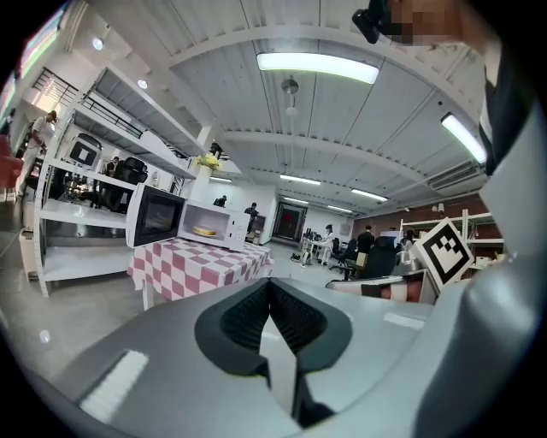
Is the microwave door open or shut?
The microwave door is open.
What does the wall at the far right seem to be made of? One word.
Brick
Estimate how far from the lens the spot at pixel (202, 231) is. Round it.
0.7m
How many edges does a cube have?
Twelve edges
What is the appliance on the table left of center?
A white microwave oven
